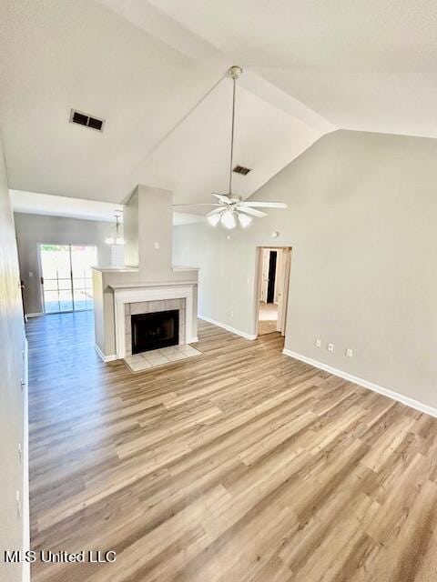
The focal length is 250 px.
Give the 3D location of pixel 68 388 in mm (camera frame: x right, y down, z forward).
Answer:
(-2166, 1416, 3545)

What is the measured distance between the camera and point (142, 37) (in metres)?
2.08

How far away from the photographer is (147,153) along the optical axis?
3574 millimetres

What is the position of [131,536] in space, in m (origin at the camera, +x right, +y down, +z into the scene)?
(-0.61, 1.72, 1.72)

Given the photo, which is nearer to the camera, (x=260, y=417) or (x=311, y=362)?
(x=260, y=417)

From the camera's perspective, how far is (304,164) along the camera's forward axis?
14.7ft

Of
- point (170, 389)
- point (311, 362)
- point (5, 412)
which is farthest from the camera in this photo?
point (311, 362)

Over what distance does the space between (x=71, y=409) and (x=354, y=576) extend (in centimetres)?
313

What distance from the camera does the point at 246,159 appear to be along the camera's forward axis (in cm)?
420

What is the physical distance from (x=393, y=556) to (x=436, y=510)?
656 millimetres

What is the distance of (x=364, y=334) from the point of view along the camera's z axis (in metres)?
3.83

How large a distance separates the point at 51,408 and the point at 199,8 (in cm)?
412

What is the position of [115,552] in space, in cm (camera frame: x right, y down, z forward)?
(-69, 174, 163)

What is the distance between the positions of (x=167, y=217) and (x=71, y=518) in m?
4.31

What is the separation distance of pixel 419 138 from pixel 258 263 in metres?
3.28

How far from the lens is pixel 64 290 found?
313 inches

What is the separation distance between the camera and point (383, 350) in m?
3.63

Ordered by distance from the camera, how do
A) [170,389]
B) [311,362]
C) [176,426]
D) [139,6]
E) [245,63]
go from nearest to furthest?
[139,6] < [245,63] < [176,426] < [170,389] < [311,362]

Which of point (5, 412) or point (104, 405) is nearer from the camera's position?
point (5, 412)

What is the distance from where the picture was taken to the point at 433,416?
319 centimetres

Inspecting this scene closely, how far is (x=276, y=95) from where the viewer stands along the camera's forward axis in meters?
2.86

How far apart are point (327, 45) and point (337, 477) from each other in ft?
11.0
